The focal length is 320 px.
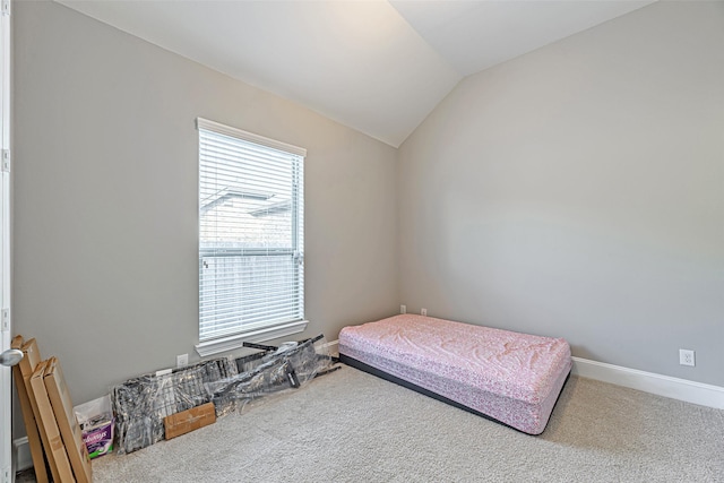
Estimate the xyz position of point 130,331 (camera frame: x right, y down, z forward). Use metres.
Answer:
(-1.53, 0.60, 2.11)

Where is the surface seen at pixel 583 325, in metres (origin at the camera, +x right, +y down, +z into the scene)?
(2.03, 0.77, 2.92)

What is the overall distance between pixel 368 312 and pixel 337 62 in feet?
8.76

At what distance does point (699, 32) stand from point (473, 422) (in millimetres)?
3358

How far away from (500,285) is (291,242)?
88.3 inches

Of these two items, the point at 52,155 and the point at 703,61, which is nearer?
the point at 52,155

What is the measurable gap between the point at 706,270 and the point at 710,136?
1.01 metres

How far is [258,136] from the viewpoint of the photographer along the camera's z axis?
108 inches

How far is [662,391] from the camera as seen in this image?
252 centimetres

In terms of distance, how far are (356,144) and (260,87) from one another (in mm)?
1268

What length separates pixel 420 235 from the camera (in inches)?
160

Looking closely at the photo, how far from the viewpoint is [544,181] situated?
3.14m

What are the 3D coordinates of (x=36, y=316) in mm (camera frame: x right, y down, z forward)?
(-1816, 417, 1775)

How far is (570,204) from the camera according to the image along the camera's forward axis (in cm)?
299

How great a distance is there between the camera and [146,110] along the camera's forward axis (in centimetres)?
217

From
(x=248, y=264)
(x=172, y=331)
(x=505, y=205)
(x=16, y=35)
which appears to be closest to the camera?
(x=16, y=35)

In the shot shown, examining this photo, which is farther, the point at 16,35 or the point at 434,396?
the point at 434,396

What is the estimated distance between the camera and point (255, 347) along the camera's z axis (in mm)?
2688

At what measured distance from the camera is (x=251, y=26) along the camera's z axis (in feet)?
7.53

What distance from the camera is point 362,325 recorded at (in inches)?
140

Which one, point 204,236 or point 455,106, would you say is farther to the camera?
point 455,106

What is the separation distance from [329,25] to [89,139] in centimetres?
186

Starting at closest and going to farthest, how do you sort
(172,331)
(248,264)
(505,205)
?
(172,331), (248,264), (505,205)
